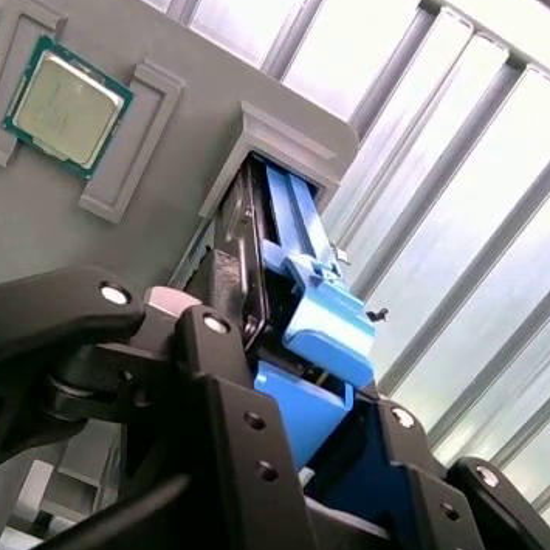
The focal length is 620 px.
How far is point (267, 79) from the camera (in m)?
0.227
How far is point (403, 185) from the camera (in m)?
0.253
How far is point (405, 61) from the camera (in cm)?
23.0
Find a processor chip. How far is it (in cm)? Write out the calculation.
Pixel: (65, 112)
Opposite edges: (22, 81), (112, 135)
Size in pixels = √((112 - 22)² + (135 - 81)²) = 105 px
Physical size ≈ 3.6 cm
Depth = focal length · physical size / size in pixels = 620 · 3.6 / 105 = 21.3 cm
